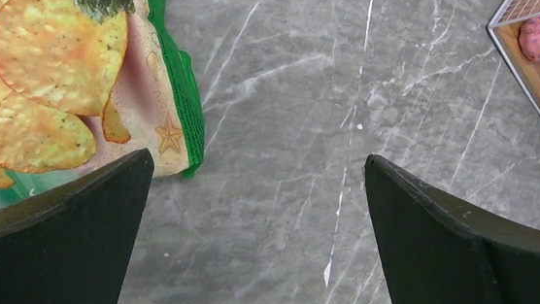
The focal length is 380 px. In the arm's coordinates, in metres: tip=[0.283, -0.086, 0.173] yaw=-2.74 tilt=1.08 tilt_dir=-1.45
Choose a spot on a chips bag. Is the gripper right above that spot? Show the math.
Chips bag: at (77, 78)
Where the gripper would land: (194, 160)
Gap right in the picture ≈ -0.066 m
Gap up in the picture ≈ 0.040 m
Picture right, in the arm's axes = (cos(yaw), sin(yaw)) = (cos(-2.74), sin(-2.74)) = (-0.920, -0.391)
Picture up, in the arm's axes = (-sin(yaw), cos(yaw)) = (0.391, -0.920)
Move = gap right · picture right + gap up · picture up = -0.066 · (-0.920, -0.391) + 0.040 · (0.391, -0.920) = (0.076, -0.011) m
New position = tip + move = (0.283, -0.086) + (0.076, -0.011) = (0.359, -0.097) m
Length of the move = √(0.076² + (-0.011)²) = 0.077 m
Lined up (within 0.02 m)? 0.077 ≥ 0.02, so no
